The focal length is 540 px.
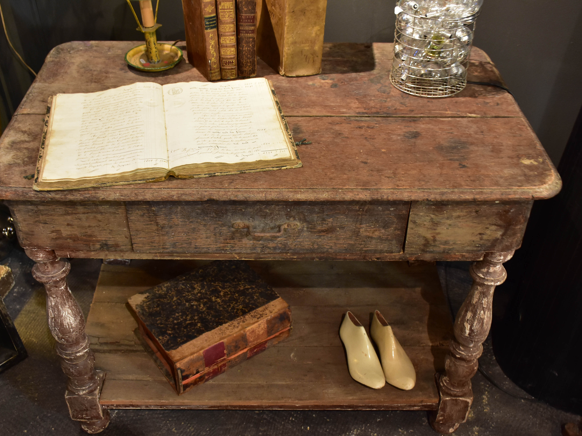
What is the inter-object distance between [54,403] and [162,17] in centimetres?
111

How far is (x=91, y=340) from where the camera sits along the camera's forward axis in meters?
1.42

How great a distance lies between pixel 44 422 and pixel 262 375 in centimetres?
59

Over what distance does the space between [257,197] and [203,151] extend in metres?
0.14

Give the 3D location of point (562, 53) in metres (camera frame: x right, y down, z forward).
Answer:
(0.74, -0.45, 1.49)

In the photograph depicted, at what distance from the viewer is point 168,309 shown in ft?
4.58

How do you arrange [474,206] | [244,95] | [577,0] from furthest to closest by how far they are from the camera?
[577,0]
[244,95]
[474,206]

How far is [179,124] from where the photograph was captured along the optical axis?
1.04 meters

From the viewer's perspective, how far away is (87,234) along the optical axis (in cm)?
100

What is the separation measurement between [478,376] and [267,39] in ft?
3.62

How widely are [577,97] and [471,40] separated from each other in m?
0.53

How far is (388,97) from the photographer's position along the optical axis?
1.20 metres

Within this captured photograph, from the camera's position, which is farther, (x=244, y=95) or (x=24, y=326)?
(x=24, y=326)

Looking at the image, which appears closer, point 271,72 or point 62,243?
point 62,243

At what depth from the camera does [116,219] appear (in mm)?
983

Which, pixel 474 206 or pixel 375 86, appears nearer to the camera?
pixel 474 206

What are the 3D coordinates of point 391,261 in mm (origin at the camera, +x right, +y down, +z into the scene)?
(292, 125, 1565)

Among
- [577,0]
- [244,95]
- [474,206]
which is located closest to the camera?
[474,206]

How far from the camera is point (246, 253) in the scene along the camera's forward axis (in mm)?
1045

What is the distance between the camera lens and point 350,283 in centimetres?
162

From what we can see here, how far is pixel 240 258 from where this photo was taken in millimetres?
1059

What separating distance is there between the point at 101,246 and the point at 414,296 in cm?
93

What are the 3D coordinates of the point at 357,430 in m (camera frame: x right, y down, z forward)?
(0.17, 0.56, 1.41)
